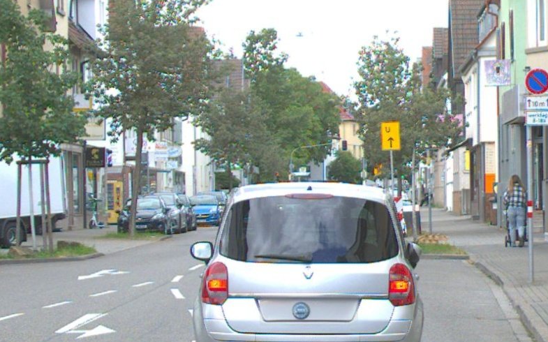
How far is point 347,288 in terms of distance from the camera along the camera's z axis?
16.5 m

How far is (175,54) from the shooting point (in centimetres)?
7708

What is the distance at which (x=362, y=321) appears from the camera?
54.2 ft

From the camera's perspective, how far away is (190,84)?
79418 millimetres

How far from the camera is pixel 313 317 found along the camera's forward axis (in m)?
16.6

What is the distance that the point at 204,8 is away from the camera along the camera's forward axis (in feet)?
262

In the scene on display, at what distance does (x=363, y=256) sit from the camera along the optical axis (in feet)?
54.1

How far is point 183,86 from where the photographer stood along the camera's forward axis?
78.2 m

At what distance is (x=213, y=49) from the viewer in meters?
78.6
